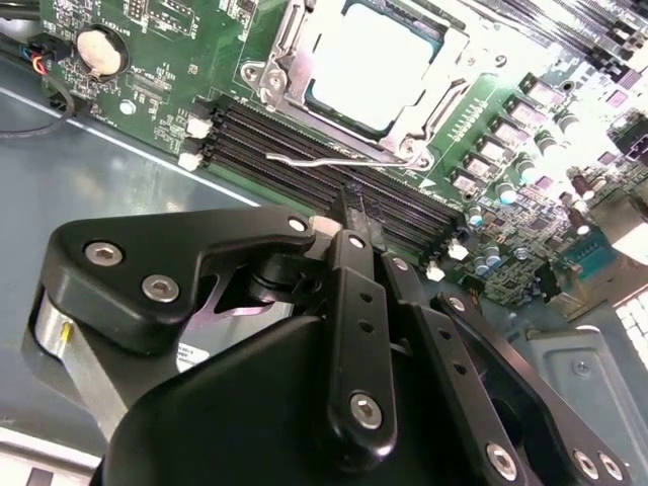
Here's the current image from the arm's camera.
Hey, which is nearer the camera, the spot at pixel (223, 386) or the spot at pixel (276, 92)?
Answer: spot at pixel (223, 386)
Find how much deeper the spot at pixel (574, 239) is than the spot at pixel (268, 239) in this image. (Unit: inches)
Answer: 4.7
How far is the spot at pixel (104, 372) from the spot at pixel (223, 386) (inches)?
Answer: 0.8
